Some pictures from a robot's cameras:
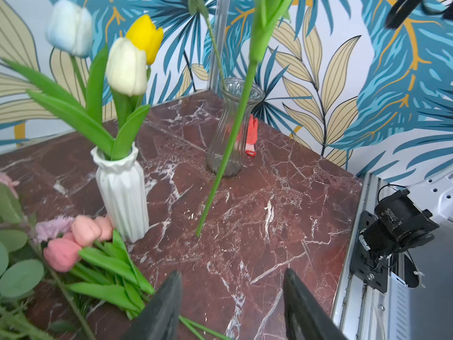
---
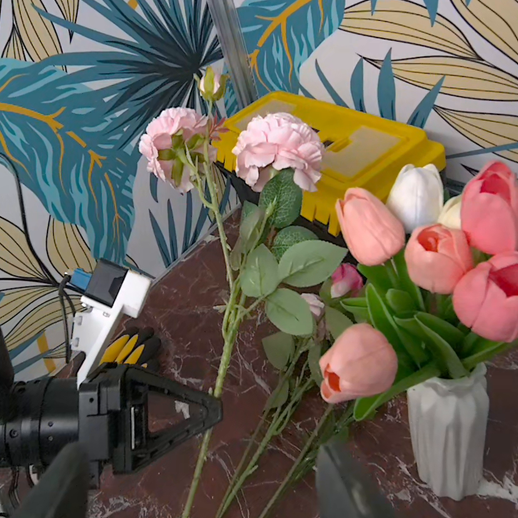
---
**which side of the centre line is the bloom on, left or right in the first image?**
left

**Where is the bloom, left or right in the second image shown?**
right

